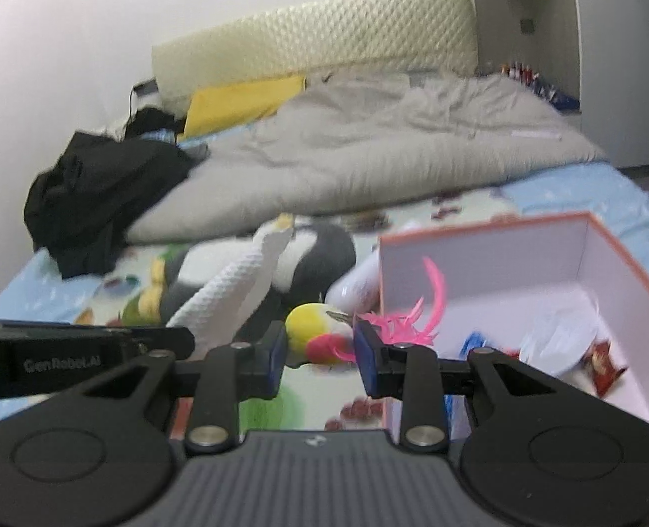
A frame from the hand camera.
Tell which is farther away: the orange box at <631, 272> or the spot at <106, 311>.

The spot at <106, 311>

Checking: how far is the spot at <106, 311> from the orange box at <631, 272>? Report lengths in millimetres.

831 mm

Quick one: depth of the spot at <493, 431>? Report lengths in millimetres.

56 mm

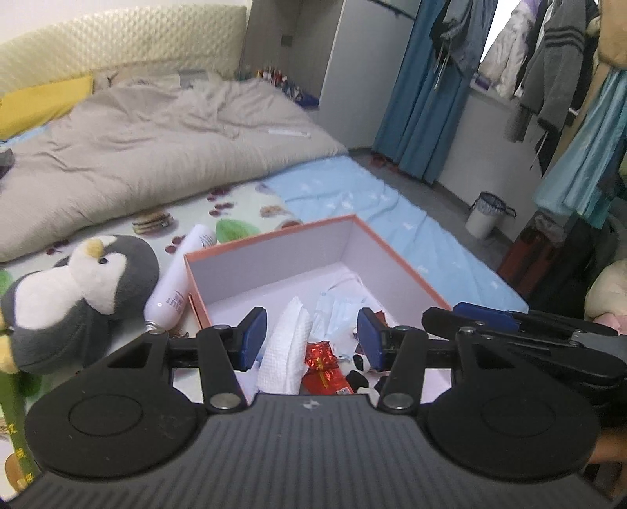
Tell which is farther away: the orange-rimmed box at <274, 239> or the grey-and-white penguin plush at <78, 298>.

The orange-rimmed box

Checking: how far is the small bin at <486, 215> from the rumpled grey duvet at <137, 149>? Report lengths in millimetres.

2041 mm

Quick one: depth of the white cloth at <288, 352>? Report lengths in millimetres.

307 mm

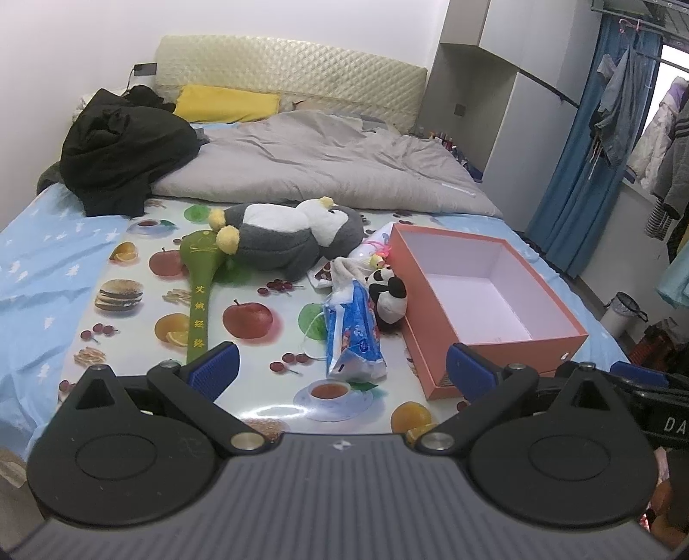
Tell which is farther away: the fluffy penguin toy at <284, 241> or the spot at <111, 75>.

The spot at <111, 75>

Checking: how far is the spot at <391, 100> from the fluffy penguin toy at <284, 241>? Report lengths in millimetres.

1849 mm

Quick one: depth of the spot at <194, 411>? Report lengths in millimetres.

68 mm

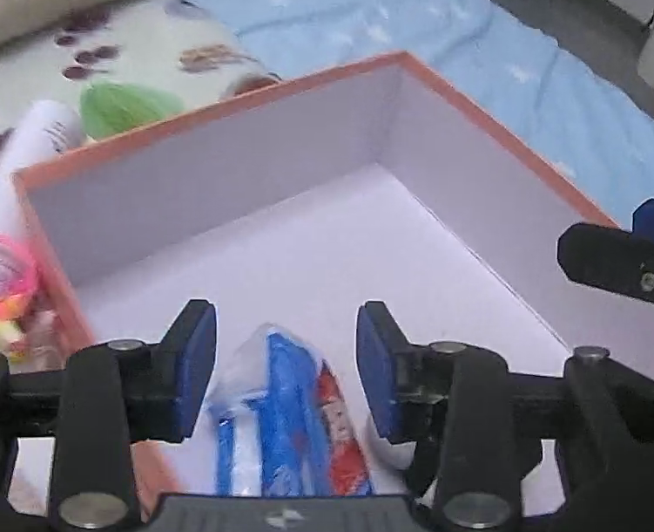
Tell which is farther away: the box at <201, 173> or the spot at <162, 98>.

The spot at <162, 98>

Checking: how far is the box at <201, 173> from the spot at <251, 246>? Report lengths in millimetres.

75 mm

Quick one: depth of the spot at <127, 16>? Report lengths in millimetres.

643 mm

